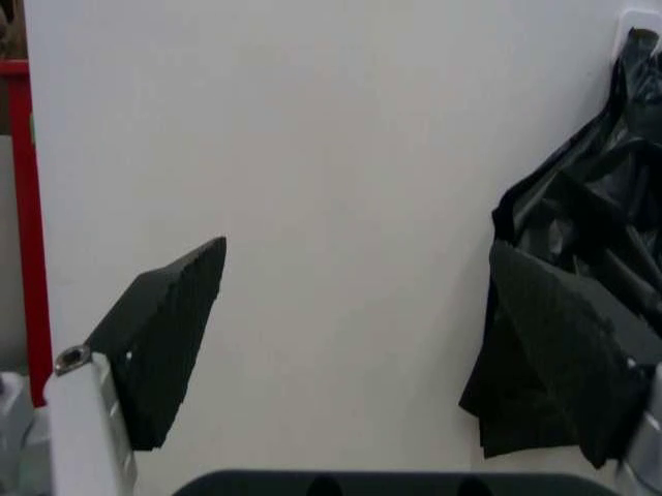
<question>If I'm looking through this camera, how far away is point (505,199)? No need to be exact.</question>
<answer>44 centimetres.</answer>
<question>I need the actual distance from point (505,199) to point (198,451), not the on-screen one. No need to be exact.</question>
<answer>51 centimetres or so.</answer>
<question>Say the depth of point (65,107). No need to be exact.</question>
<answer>It's 43 centimetres away.</answer>
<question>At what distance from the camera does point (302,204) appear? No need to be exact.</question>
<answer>About 45 centimetres.</answer>
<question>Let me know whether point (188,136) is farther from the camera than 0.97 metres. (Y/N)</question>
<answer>N.</answer>
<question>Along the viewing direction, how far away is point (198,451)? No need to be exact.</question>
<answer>50 centimetres.</answer>
